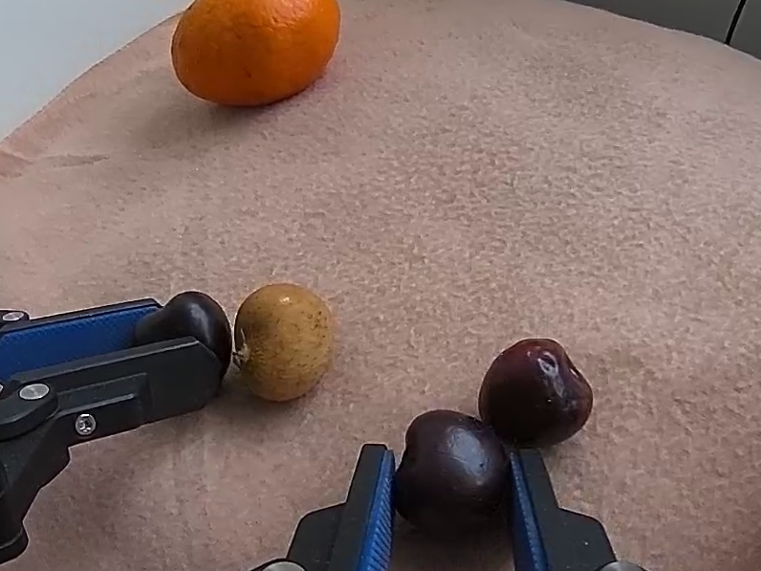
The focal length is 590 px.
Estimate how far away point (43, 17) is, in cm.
23.2
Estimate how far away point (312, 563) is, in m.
0.085
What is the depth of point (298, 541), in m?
0.091
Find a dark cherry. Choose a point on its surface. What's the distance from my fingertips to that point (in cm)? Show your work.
Where the fingertips would meet: at (448, 479), depth: about 12.9 cm
Dark cherry: at (532, 400), depth: about 12.3 cm
Forward = object depth - fingertip depth = 12.3 - 12.9 = -0.6 cm
Right of the fingertips: about 1.8 cm
Down from the fingertips: about -1.9 cm
Straight-line distance = sqrt(forward^2 + right^2 + down^2) = sqrt((-0.6)^2 + 1.8^2 + (-1.9)^2) = 2.7 cm
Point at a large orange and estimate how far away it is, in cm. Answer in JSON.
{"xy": [256, 37], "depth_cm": 20.1}
